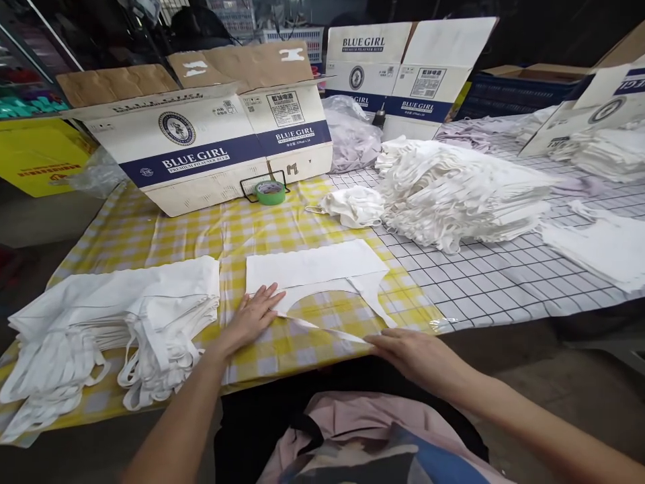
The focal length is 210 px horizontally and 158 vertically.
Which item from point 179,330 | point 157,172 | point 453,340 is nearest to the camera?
point 179,330

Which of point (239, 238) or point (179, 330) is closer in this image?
point (179, 330)

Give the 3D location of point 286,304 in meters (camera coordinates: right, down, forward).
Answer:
(-0.073, 0.169, 0.431)

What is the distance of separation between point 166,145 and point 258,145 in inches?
9.25

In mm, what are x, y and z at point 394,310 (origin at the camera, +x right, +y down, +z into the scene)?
(138, 177, 436)

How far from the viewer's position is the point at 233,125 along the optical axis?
0.543 m

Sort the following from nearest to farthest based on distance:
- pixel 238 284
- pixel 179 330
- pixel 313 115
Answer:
pixel 179 330 → pixel 238 284 → pixel 313 115

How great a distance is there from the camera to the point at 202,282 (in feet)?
1.293

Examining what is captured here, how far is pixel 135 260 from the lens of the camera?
0.500 m

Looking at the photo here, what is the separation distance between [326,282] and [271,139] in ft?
1.851

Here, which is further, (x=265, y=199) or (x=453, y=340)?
(x=453, y=340)

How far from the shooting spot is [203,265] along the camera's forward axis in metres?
0.424

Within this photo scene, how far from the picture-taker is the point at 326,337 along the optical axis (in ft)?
1.277

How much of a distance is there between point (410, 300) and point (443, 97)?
91.7 centimetres

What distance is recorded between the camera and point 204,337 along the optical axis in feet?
1.257

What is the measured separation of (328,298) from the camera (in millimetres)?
447

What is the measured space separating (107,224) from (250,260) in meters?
0.512

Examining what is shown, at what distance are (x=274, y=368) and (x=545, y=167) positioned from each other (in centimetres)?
123.5

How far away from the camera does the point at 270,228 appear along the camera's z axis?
1.957 feet

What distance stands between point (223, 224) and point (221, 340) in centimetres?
41.3

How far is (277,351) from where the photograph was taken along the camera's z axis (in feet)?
1.213

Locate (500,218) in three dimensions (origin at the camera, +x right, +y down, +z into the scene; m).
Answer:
(0.358, -0.066, 0.469)

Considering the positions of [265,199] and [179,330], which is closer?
[179,330]
